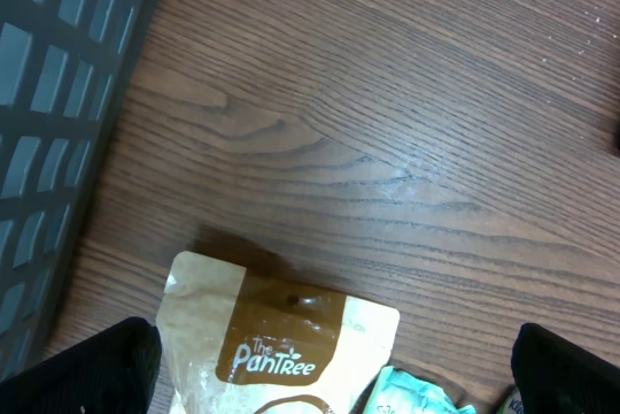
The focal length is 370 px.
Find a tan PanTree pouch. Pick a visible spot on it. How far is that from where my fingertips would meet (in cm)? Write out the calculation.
Where the fingertips would meet: pixel (328, 339), depth ≈ 9.5 cm
Tan PanTree pouch: pixel (278, 344), depth ≈ 22.6 cm
Ahead = object depth − fingertip depth = 22.6 − 9.5 = 13.1 cm
Right of the fingertips ≈ -3.2 cm
Down from the fingertips ≈ 4.9 cm
Total distance = √(ahead² + right² + down²) = √(13.1² + (-3.2)² + 4.9²) = 14.3 cm
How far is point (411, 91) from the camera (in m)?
0.25
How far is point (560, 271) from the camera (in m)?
0.27
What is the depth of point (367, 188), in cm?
25.4
